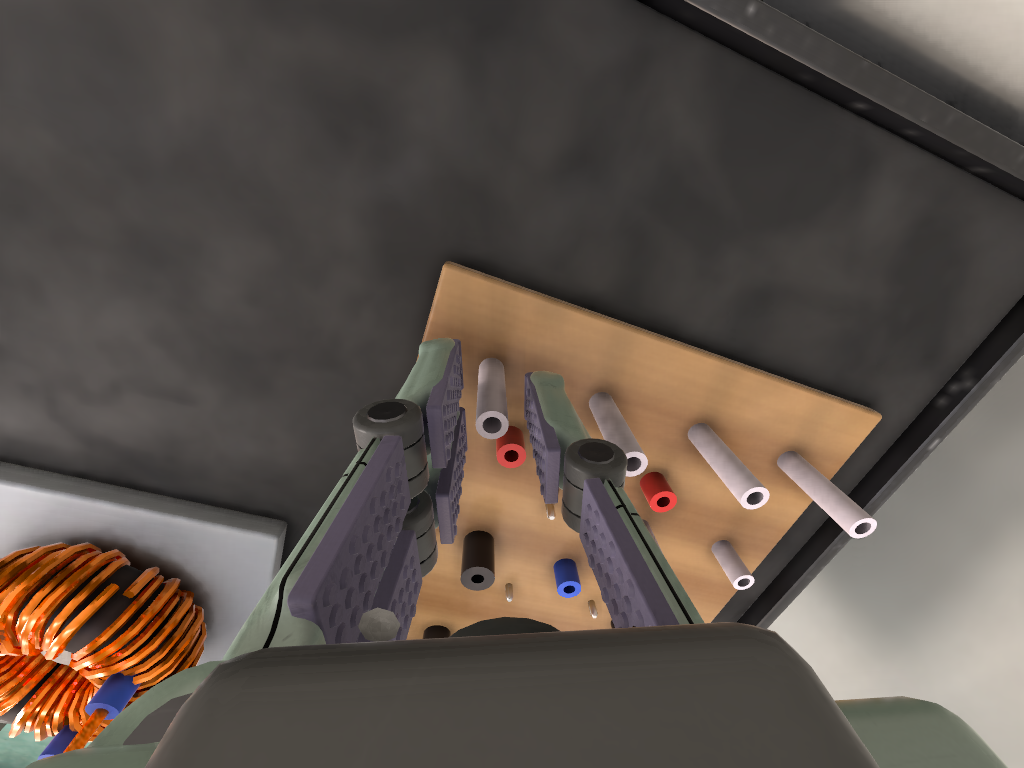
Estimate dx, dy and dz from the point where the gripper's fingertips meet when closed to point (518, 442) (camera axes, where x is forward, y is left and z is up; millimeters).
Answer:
(39, -8, -13)

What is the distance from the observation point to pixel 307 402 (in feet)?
0.591

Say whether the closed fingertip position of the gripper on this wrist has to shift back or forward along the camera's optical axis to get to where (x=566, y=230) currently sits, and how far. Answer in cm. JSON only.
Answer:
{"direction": "forward", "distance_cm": 2.2}

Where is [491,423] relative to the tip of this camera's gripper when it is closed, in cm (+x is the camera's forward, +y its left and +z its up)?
(0.4, 0.1, -0.1)

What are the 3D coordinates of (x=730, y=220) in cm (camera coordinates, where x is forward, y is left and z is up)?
(15.6, -8.3, 6.2)

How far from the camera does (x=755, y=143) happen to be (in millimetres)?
145

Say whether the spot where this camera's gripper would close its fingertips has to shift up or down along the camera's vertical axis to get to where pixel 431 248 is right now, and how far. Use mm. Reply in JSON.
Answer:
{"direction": "up", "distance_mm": 63}

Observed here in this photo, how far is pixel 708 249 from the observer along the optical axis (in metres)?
0.160

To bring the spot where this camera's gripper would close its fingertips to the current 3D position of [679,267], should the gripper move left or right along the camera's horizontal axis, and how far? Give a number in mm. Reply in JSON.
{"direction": "right", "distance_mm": 72}

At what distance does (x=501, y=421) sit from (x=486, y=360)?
0.043 metres

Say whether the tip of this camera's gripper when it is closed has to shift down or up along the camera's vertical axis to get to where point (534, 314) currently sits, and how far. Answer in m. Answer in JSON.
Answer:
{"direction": "up", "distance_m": 0.039}

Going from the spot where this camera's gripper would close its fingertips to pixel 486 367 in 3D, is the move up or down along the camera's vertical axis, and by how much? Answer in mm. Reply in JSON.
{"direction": "up", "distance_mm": 18}

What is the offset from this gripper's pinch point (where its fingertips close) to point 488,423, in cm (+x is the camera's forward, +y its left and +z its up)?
(0.4, 0.2, -0.1)

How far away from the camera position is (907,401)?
0.196 metres

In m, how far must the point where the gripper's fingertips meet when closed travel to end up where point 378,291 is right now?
0.073

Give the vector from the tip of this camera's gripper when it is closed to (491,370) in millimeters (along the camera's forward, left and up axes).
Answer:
(23, 2, 17)

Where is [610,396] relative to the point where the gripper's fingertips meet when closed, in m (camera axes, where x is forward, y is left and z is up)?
(0.043, -0.047, 0.007)

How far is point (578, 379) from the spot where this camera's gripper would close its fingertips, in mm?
54
